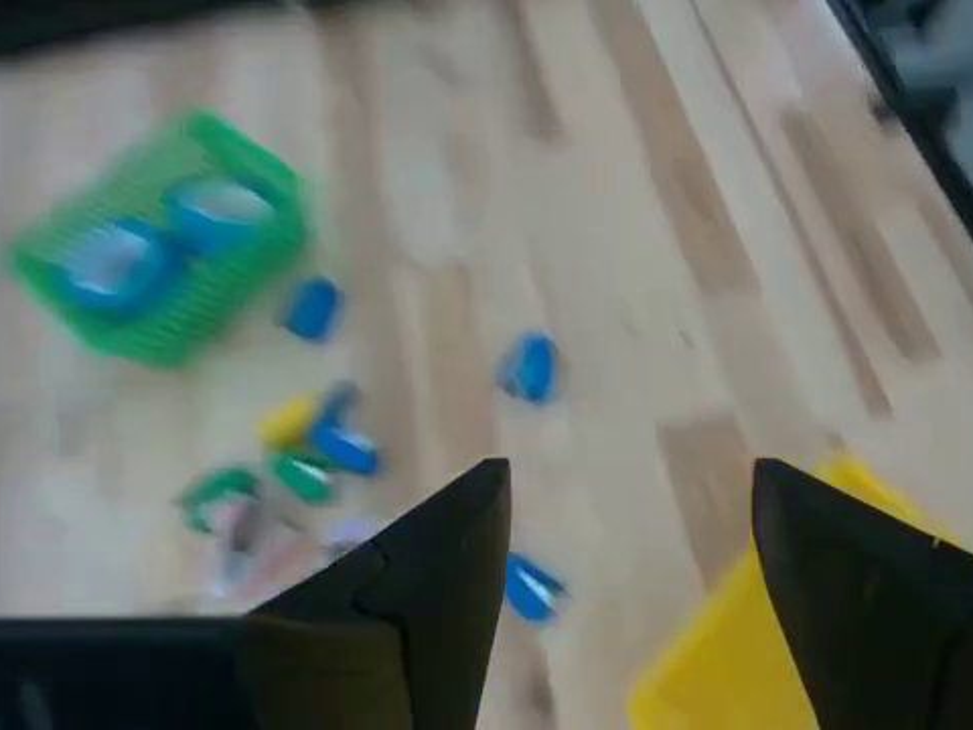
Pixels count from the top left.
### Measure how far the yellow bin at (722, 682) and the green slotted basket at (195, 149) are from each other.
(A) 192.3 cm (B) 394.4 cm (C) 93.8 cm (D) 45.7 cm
D

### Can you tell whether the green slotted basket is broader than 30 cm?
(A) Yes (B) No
B

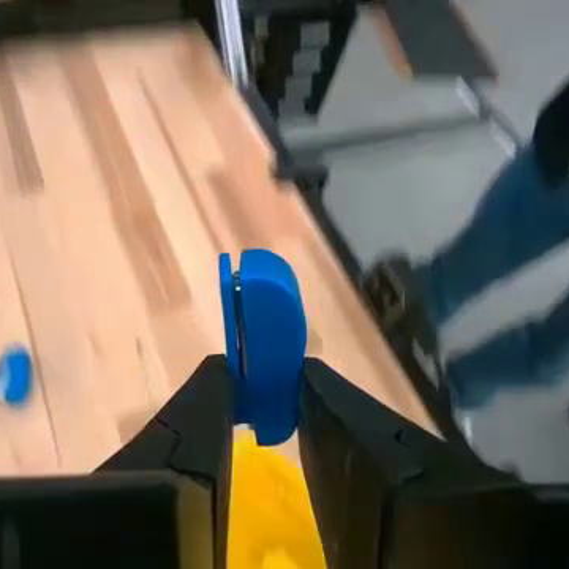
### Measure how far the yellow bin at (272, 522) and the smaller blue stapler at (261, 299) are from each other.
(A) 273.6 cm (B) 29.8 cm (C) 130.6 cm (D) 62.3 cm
B

